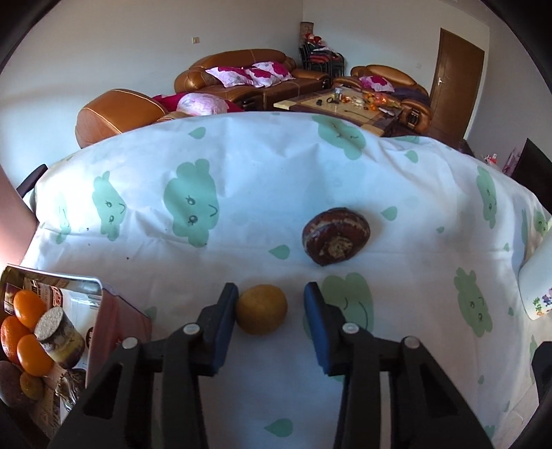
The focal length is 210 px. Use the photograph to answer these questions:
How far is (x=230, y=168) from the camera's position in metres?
0.140

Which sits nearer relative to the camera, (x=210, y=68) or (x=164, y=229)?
(x=164, y=229)

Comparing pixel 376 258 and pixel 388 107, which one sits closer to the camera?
pixel 376 258

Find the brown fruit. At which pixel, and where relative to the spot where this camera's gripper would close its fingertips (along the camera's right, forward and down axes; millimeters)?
(335, 236), offset (39, -11, -35)

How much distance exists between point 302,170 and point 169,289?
0.118 meters

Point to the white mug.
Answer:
(538,294)

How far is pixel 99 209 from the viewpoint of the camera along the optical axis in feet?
0.502

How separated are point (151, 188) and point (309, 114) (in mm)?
140

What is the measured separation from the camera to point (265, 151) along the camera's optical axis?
13.6 centimetres

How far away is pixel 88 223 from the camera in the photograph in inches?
6.17

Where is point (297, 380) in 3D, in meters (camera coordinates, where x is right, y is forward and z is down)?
(0.015, 0.092, 0.076)

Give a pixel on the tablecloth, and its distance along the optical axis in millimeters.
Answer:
[262,193], 142 millimeters

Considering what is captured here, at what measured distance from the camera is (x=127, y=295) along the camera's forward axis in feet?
0.397

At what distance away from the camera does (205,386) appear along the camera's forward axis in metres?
0.088

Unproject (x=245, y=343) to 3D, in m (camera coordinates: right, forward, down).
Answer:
(-0.014, 0.106, 0.059)

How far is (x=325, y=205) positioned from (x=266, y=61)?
10.237 ft

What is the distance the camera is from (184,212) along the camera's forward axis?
150mm

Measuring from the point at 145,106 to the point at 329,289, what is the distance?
1.112 metres

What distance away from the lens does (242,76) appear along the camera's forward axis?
5.543 feet

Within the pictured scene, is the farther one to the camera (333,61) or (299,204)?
(333,61)
